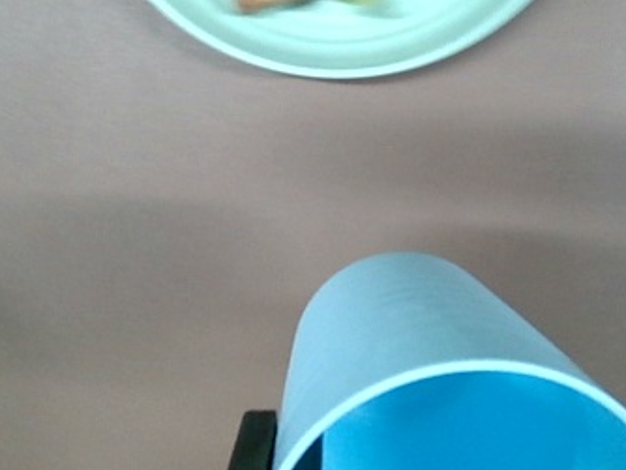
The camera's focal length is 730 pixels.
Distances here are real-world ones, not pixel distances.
point <360, 208> / point <124, 4> distance: 13.0 cm
Distance (point <14, 128>, point <149, 446>): 15.5 cm
point <364, 191> depth estimate: 31.1 cm
depth reading for point <360, 208>: 31.2 cm
point <42, 332> range from camera: 32.9 cm
3D distance between point <364, 191> and point <14, 212>: 15.2 cm
